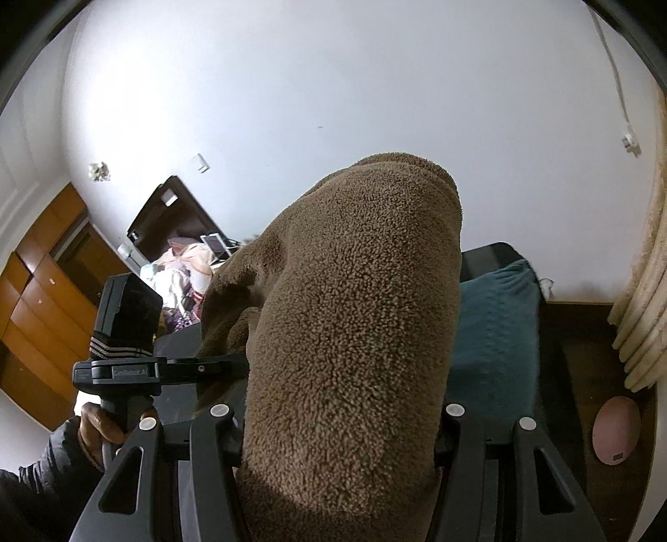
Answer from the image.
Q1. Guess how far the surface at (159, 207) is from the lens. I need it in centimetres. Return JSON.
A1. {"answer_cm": 143.7}

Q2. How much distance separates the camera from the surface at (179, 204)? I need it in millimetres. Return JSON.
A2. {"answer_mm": 1334}

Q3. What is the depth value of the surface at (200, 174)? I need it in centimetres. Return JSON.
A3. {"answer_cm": 106.4}

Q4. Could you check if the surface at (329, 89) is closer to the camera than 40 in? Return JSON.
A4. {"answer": true}

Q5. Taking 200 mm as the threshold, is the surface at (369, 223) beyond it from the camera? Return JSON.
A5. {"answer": false}

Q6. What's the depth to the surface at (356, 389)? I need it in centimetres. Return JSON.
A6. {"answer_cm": 6.0}

